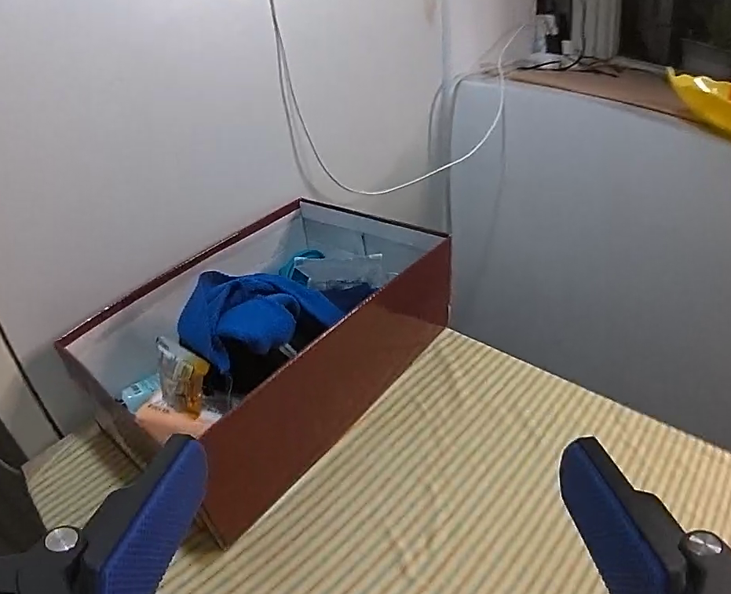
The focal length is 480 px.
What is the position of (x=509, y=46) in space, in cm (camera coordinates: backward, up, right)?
(-73.2, 43.4, 24.5)

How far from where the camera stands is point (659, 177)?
50.3 cm

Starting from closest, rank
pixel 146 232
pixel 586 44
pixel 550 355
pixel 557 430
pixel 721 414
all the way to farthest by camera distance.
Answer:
pixel 557 430 → pixel 146 232 → pixel 721 414 → pixel 550 355 → pixel 586 44

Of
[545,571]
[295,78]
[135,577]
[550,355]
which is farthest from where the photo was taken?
[550,355]

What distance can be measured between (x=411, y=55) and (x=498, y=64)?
0.23 meters

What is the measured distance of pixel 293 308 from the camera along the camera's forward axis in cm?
37.2

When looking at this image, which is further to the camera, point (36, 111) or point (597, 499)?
point (36, 111)

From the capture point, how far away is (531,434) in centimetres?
36.2

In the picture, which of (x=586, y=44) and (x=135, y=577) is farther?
(x=586, y=44)

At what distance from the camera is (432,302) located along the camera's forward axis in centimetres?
44.5

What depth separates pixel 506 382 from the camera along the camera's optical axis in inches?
16.38

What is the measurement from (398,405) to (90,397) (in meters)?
0.26

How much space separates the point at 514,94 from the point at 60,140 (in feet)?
1.79

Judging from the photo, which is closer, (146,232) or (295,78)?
(146,232)

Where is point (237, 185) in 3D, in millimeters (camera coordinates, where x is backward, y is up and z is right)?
(-462, 110, -127)

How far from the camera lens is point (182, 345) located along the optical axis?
34.2 centimetres

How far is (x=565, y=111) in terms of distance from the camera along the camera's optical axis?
21.90 inches

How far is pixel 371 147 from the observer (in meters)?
0.59

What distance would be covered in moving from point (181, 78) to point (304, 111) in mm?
151

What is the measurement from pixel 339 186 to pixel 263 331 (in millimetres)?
298

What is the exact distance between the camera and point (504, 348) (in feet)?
2.60

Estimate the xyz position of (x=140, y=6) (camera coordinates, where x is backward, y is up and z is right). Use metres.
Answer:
(-0.315, 0.238, -0.186)

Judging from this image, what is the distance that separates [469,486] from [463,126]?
522 mm
